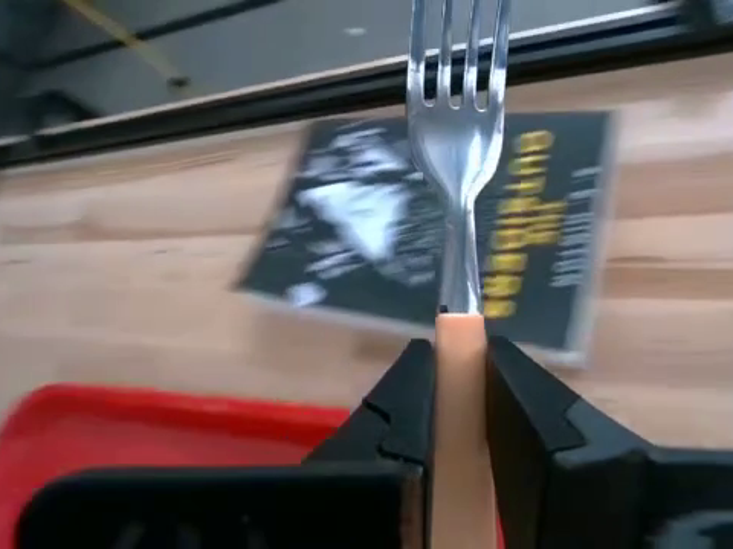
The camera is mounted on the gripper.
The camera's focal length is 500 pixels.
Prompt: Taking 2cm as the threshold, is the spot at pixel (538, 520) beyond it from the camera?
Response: yes

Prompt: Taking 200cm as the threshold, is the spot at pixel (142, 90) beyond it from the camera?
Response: yes

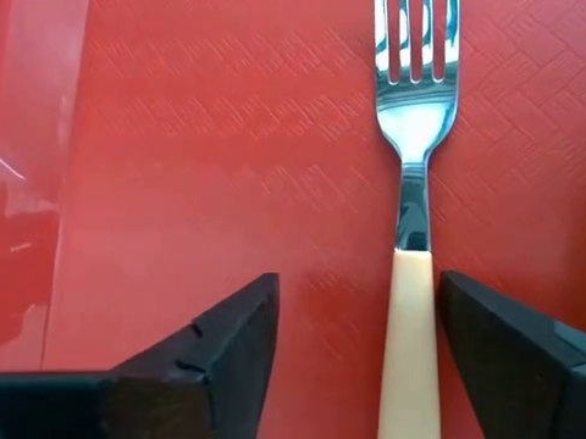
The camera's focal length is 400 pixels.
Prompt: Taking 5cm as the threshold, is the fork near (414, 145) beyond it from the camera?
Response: yes

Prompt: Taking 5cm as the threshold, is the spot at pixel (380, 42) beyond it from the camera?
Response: yes

